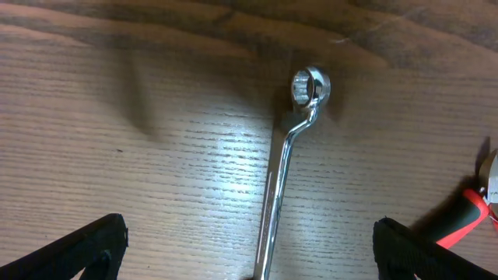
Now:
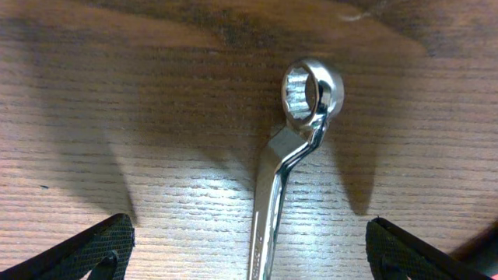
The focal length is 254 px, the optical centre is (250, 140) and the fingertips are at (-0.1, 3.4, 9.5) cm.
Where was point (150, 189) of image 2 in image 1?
[193, 156]
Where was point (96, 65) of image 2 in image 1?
[168, 66]
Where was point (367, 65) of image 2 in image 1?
[349, 72]
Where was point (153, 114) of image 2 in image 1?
[202, 100]
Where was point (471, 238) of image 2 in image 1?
[432, 208]
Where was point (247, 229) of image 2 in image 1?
[262, 191]
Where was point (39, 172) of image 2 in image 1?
[118, 139]
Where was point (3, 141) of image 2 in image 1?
[98, 116]
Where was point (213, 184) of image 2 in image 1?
[239, 154]
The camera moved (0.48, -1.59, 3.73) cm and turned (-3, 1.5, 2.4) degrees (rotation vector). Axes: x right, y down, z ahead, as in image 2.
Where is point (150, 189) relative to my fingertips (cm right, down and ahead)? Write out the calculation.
In image 1: (193, 156)
Lens distortion: small
With the camera's turn undone = (193, 156) rotated by (3, -1.5, -2.4) degrees = (187, 145)
Shift in y = 145 - 189 = -44 px
Pixels from centre = 145 - 140 = 5 px
Depth = (focal length * move down - pixels from centre * move ahead) / shift = (254 * (-1.59) - 5 * 3.73) / (-44) = (-403.86 - 18.65) / (-44) = -422.51 / (-44) = 9.6 cm
Right of the camera = (x - centre x) * depth / focal length = (150 - 250) * 9.6 / 254 = -3.8 cm
Down from the camera = (y - centre y) * depth / focal length = (189 - 140) * 9.6 / 254 = 1.9 cm
From the fingertips = (right, down, depth) - fingertips = (-3.8, 1.9, 9.6) - (-0.1, 3.4, 9.5) = (-3.7, -1.5, 0.1) cm
Between the fingers? maybe
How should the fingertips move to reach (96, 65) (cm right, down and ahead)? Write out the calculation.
In image 1: (168, 66)
Lens distortion: small
With the camera's turn undone = (168, 66) rotated by (3, -1.5, -2.4) degrees = (156, 54)
Shift in x = 156 - 96 = 60 px
Pixels from centre = 156 - 250 = -94 px
Depth = (focal length * move right - pixels from centre * move ahead) / shift = (254 * 0.48 - (-94) * 3.73) / 60 = (121.92 - (-350.62)) / 60 = 472.54 / 60 = 7.9 cm
Right of the camera = (x - centre x) * depth / focal length = (96 - 250) * 7.9 / 254 = -4.8 cm
Down from the camera = (y - centre y) * depth / focal length = (65 - 140) * 7.9 / 254 = -2.3 cm
From the fingertips = (right, down, depth) - fingertips = (-4.8, -2.3, 7.9) - (-0.1, 3.4, 9.5) = (-4.7, -5.7, -1.6) cm
Between the fingers? no
